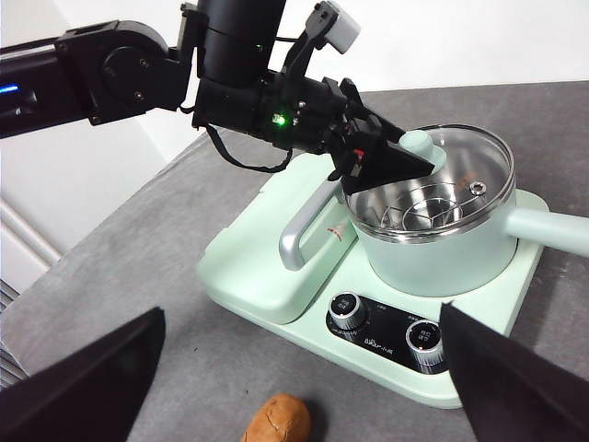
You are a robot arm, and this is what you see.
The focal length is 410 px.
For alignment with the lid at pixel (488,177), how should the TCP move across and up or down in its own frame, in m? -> 0.169 m right, 0.029 m down.
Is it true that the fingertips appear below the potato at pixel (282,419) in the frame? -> No.
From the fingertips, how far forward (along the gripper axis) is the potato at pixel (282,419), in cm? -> 18.5 cm.
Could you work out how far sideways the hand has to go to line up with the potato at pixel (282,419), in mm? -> 18 mm left.
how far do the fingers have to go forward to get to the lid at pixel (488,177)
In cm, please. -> 26.2 cm.
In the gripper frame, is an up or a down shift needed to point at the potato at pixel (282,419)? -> Down.
